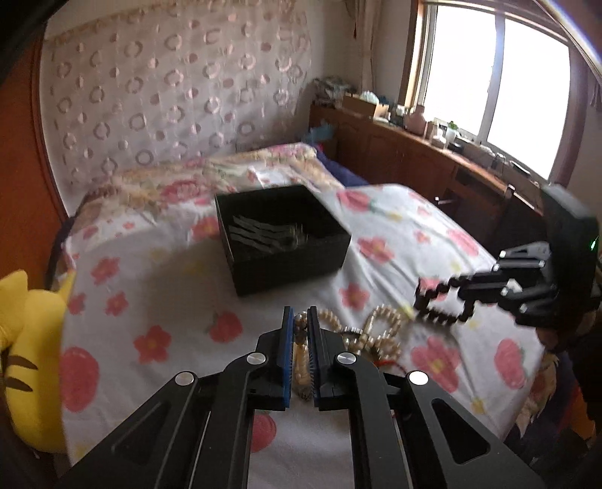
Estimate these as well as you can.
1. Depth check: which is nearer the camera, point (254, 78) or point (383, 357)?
point (383, 357)
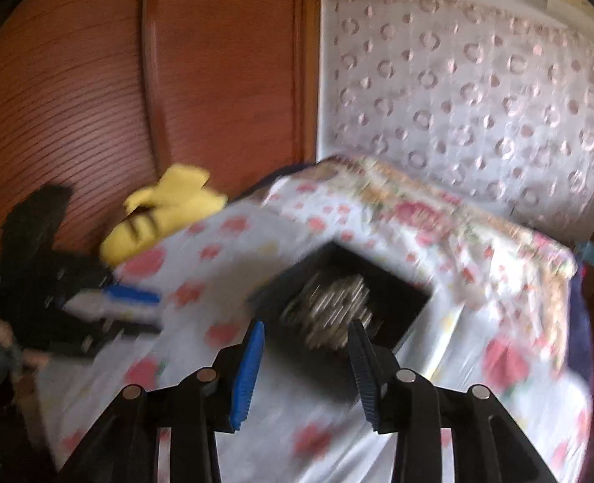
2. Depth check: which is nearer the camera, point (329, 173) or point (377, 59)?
point (329, 173)
